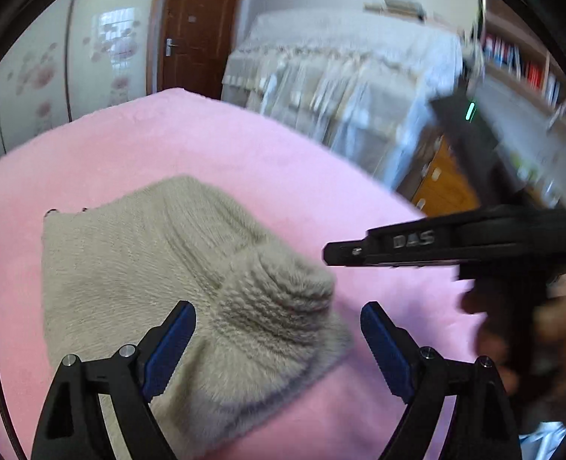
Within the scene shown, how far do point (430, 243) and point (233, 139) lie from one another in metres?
0.504

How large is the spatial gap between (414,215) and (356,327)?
1.006 ft

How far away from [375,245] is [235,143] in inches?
17.65

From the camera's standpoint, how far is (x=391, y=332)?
0.258ft

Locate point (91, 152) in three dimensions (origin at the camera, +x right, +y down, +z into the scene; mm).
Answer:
(-514, -222, 436)

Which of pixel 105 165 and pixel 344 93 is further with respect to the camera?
pixel 344 93

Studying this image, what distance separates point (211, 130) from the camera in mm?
551

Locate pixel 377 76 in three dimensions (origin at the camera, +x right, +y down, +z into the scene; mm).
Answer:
(422, -690, 795)

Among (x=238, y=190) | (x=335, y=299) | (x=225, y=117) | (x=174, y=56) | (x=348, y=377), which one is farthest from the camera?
(x=174, y=56)

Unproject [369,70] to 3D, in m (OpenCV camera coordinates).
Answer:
(0.398, -0.732, 0.811)

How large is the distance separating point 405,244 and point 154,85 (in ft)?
7.270

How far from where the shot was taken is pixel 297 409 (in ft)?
0.496

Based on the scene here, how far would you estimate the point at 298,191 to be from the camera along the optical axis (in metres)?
0.387

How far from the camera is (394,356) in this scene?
2.68 inches

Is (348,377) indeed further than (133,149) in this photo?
No

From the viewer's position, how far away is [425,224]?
0.343 feet

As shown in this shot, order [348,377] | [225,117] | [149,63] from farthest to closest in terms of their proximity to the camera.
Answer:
[149,63] → [225,117] → [348,377]

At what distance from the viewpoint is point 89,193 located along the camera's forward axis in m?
0.309

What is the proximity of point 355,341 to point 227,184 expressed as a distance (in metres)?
0.303

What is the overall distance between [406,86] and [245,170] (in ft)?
2.744

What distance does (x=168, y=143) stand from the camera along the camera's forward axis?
0.475 metres

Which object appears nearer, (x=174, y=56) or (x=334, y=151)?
(x=334, y=151)

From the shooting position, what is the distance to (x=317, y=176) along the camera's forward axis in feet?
1.434
